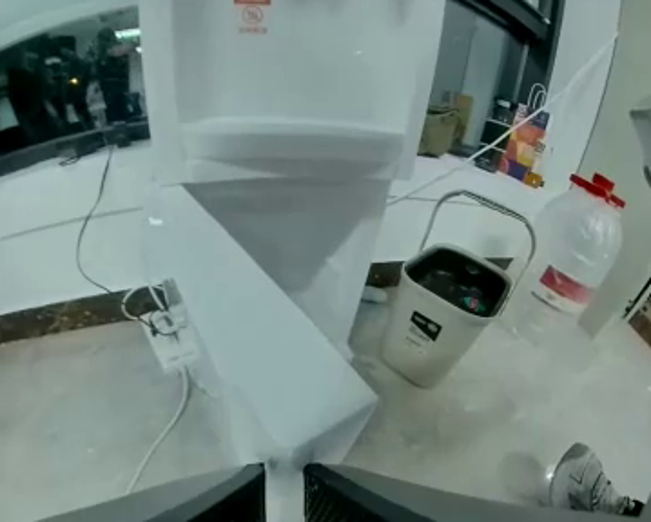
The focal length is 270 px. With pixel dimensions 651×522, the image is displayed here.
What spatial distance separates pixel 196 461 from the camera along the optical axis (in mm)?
333

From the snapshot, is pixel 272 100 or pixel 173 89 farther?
pixel 272 100

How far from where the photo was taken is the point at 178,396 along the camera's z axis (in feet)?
1.404

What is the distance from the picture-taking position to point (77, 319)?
50.3cm

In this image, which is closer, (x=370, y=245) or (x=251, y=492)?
(x=251, y=492)

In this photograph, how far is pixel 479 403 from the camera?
53.5cm

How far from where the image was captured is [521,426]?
1.616 feet

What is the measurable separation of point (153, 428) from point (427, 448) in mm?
514

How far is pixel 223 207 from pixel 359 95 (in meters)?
0.203

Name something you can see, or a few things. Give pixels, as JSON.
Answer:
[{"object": "water dispenser", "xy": [294, 26]}]

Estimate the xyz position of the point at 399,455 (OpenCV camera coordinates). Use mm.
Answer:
(147, 339, 409)

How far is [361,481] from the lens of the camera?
0.249 ft

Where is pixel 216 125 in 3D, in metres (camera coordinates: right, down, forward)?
(-0.092, -0.125, 0.231)

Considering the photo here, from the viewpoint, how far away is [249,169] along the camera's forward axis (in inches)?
10.62

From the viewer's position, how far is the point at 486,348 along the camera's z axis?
0.695 meters

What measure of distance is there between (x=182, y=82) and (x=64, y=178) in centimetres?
41.5

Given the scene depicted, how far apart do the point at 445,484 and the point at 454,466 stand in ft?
0.144

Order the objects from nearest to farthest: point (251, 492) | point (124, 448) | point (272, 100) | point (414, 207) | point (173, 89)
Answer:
1. point (251, 492)
2. point (173, 89)
3. point (272, 100)
4. point (124, 448)
5. point (414, 207)
